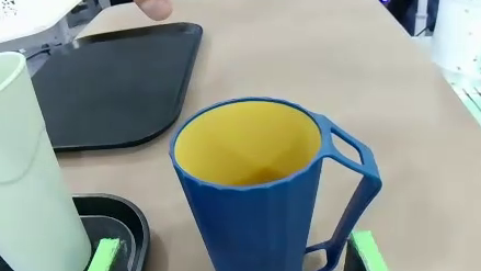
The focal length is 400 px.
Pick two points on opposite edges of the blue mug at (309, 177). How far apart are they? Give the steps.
True size ~ 10.1 cm
Edge pixels: (197, 223), (371, 153)
Size in pixels = sqrt((371 - 197)**2 + (223 - 153)**2) = 188 px
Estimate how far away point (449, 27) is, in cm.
67.8
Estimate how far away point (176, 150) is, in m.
0.203
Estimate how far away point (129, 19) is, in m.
0.775
